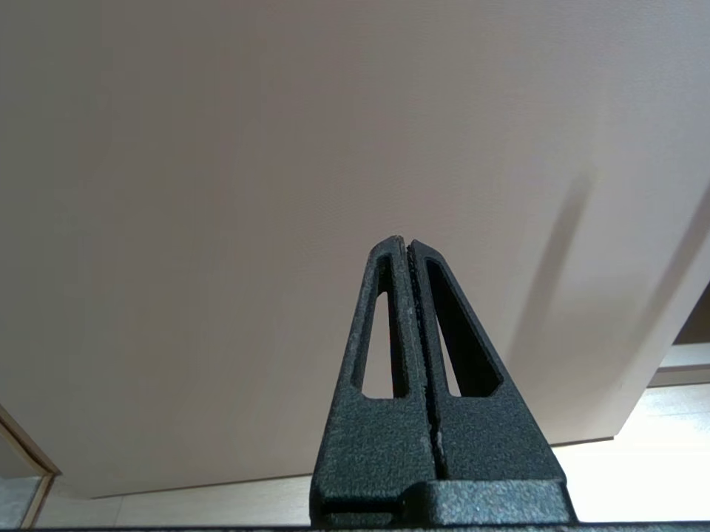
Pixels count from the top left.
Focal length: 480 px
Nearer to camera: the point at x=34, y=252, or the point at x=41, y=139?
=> The point at x=41, y=139
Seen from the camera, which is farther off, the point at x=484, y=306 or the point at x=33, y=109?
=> The point at x=484, y=306
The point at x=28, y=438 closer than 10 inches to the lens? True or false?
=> False
